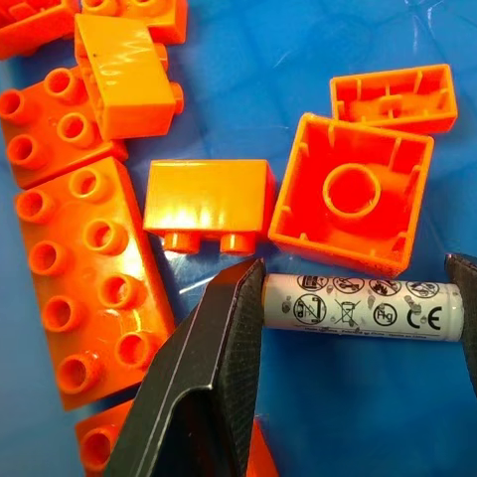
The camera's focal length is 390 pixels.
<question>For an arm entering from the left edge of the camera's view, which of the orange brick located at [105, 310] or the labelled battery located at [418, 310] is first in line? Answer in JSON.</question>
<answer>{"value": "the orange brick"}</answer>
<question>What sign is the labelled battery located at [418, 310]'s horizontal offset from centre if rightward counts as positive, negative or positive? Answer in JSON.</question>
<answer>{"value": "positive"}</answer>
